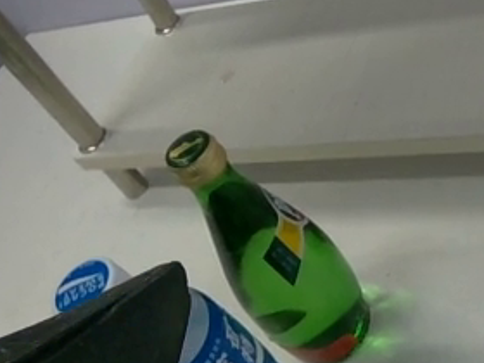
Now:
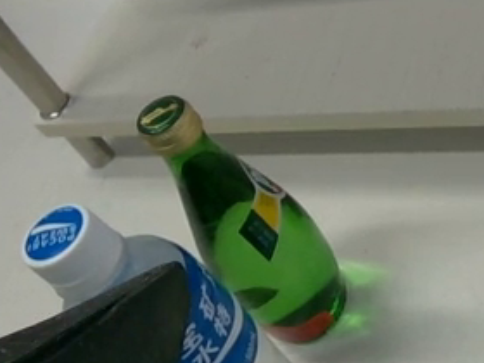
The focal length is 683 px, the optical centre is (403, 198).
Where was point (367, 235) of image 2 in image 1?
[389, 260]
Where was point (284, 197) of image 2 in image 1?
[306, 224]
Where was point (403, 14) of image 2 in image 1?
[421, 44]
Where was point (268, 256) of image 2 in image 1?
[292, 281]
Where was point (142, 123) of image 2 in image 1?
[170, 157]
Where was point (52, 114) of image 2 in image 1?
[90, 148]
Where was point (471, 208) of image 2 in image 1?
out of view
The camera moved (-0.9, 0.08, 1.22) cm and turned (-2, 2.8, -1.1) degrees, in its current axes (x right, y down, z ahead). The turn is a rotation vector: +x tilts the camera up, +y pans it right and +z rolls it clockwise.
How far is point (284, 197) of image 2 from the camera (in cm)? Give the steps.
Match in image 1: (306, 224)
Lens distortion: small
Without the rotation = (306, 224) rotated by (2, -2.8, 1.1) degrees = (272, 198)
Shift in x = 272 - 284 = -12 px
Pixels from centre = 272 - 403 = -131 px
Depth = (focal length × move right - pixels from centre × move ahead) / shift = (683 × (-0.9) - (-131) × 1.22) / (-12) = (-614.7 - (-159.82)) / (-12) = -454.88 / (-12) = 37.9 cm
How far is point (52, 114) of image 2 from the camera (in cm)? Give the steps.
Match in image 1: (90, 148)
Lens distortion: small
Without the rotation = (90, 148) rotated by (2, -2.8, 1.1) degrees = (49, 116)
Shift in x = 49 - 52 = -3 px, too small to triangulate
Depth by eye ≈ 55.4 cm
